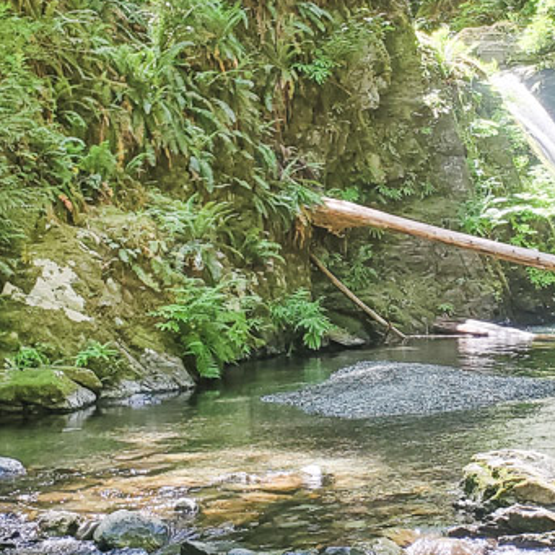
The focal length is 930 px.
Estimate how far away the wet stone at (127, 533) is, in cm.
350.6
